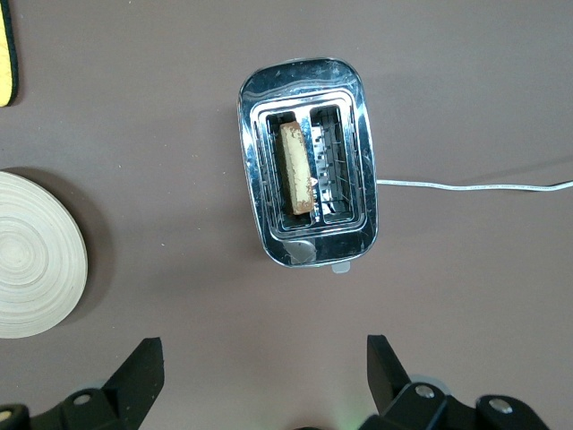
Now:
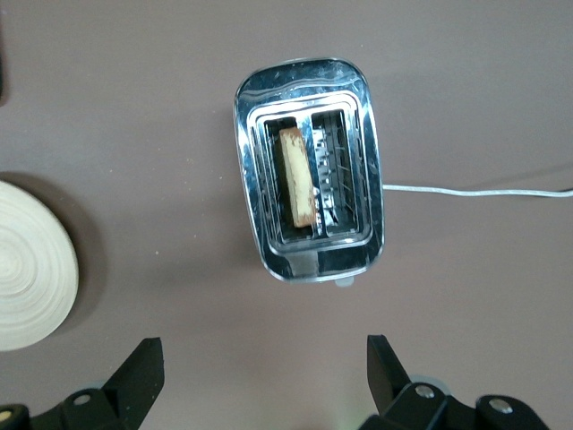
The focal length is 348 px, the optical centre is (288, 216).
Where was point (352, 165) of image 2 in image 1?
[347, 157]
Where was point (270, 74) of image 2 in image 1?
[272, 73]
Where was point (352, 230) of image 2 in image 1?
[348, 219]
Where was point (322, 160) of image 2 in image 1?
[320, 155]
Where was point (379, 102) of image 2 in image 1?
[374, 101]
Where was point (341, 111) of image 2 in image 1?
[337, 107]
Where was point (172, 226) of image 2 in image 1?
[177, 219]
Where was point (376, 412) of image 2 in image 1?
on the gripper
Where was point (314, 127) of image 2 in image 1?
[313, 124]
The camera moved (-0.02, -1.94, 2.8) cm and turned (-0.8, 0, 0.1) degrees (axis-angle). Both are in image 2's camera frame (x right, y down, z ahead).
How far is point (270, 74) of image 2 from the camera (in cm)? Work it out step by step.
Match in image 1: (272, 73)
Lens distortion: small
With the camera's turn undone = (272, 73) rotated by (0.8, 0, -0.1) degrees = (272, 67)
Parallax in y = 67 - 74 = -7 px, too small to triangulate
Estimated depth ≈ 36.2 cm
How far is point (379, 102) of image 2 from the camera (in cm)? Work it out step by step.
Match in image 1: (374, 101)
Lens distortion: small
With the camera's turn undone = (374, 101) rotated by (0.8, 0, -0.1) degrees = (374, 95)
Parallax in y = 95 - 102 = -7 px, too small to triangulate
Estimated depth ≈ 53.5 cm
